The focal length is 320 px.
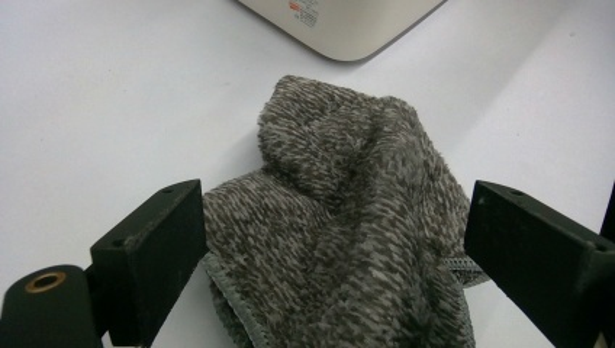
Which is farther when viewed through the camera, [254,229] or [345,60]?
[345,60]

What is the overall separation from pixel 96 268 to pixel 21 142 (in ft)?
0.652

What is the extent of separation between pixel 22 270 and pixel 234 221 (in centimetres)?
12.1

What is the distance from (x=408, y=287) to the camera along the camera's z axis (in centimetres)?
8.8

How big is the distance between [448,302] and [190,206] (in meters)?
0.086

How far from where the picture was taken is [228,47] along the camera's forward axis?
254mm

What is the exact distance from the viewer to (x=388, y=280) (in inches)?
3.44

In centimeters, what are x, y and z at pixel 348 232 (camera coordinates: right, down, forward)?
(1.6, 2.2, 12.0)

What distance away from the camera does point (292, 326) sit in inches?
4.13

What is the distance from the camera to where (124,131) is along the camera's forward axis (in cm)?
20.6

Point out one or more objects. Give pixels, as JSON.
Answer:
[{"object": "soft cloth", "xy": [348, 218]}]

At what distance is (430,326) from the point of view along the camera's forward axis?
9.0 centimetres

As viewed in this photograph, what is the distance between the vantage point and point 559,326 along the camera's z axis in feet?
0.226

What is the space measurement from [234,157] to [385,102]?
100 millimetres

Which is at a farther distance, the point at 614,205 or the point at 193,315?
the point at 614,205

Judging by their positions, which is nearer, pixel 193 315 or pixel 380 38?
pixel 193 315

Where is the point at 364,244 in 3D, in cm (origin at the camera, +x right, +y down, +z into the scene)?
(1.7, 2.1, 9.5)

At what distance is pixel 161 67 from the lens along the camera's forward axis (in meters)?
0.238
